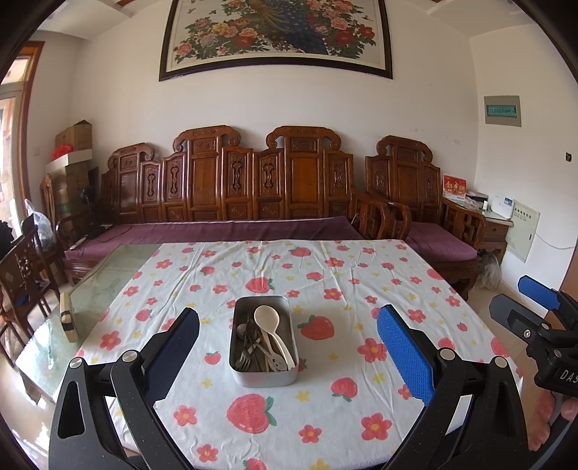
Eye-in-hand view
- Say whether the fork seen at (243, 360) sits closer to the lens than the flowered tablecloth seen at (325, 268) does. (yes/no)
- Yes.
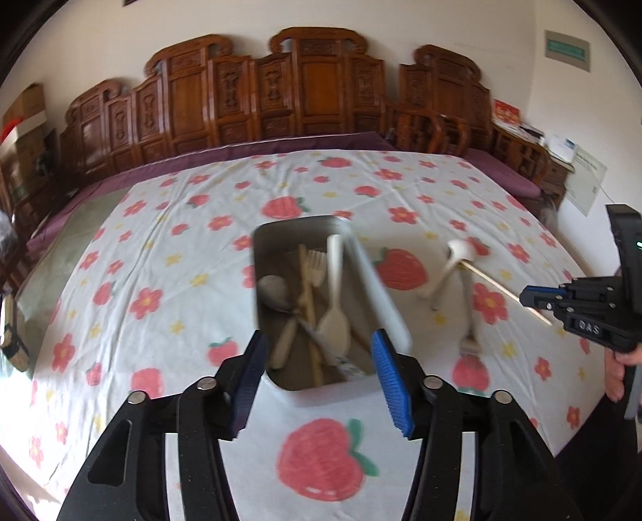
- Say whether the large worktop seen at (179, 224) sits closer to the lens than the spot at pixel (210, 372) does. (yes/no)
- No.
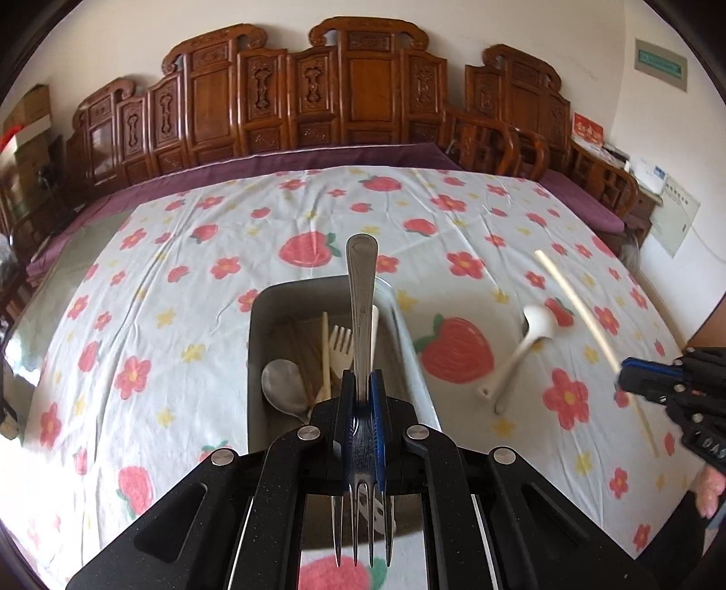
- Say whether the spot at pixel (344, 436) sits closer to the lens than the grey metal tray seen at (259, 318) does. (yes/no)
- Yes.
